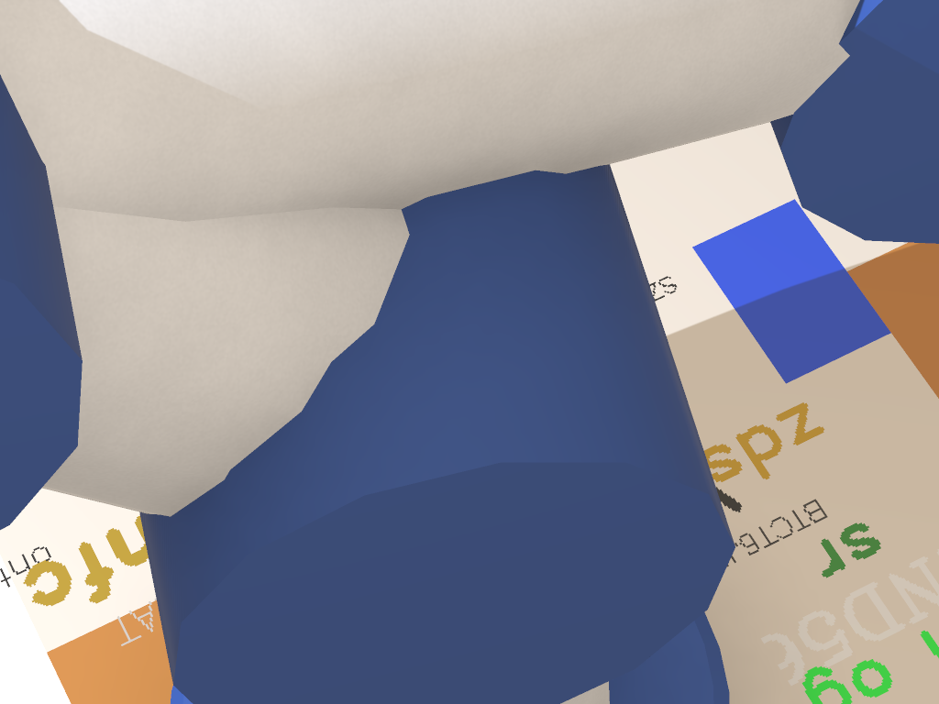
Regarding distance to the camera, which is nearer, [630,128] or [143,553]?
[630,128]

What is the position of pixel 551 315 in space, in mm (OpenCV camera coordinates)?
(15, -6, 485)

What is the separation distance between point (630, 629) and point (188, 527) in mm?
94

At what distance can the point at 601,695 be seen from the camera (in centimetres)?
63.8

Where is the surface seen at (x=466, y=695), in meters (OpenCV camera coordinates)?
(-0.001, 0.067, 0.534)

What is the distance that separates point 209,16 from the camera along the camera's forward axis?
0.440 metres

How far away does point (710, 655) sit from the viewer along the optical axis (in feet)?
2.224

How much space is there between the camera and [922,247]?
779 millimetres

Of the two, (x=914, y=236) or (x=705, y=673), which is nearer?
(x=914, y=236)

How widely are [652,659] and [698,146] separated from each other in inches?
7.36

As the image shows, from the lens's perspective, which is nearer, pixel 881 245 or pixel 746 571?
pixel 746 571

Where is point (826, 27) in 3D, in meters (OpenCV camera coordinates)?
(0.069, -0.063, 0.525)

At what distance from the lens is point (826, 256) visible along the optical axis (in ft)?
2.557

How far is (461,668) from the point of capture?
0.524 meters

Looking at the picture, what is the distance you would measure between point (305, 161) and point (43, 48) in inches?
2.18

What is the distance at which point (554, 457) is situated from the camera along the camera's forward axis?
0.466m

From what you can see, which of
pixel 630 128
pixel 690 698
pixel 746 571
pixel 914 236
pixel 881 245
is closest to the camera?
pixel 630 128

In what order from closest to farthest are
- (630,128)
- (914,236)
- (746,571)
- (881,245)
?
(630,128) → (914,236) → (746,571) → (881,245)

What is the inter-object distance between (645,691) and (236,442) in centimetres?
22.8

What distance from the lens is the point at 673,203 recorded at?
79.2 cm

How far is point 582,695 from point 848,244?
0.213m

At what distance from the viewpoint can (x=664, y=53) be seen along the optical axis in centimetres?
50.0
